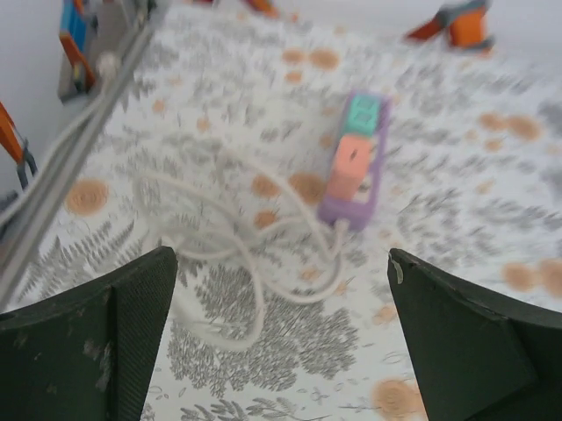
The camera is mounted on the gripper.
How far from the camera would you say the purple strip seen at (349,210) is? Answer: I'd estimate 31.6 centimeters.
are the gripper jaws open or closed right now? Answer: open
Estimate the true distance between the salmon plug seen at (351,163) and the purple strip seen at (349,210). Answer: It comes to 4.8 centimeters.
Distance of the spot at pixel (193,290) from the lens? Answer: Depth: 30.0 centimeters.
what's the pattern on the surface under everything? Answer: It's white with scattered orange spots and small grey floral or leaf-like marks.
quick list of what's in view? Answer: A purple power strip with a teal and a salmon plug, its loose white cord, a patterned cloth, two black gripper fingers, and some blurry orange and grey items at the top and left edges.
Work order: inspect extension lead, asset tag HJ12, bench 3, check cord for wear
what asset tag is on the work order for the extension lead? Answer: HJ12
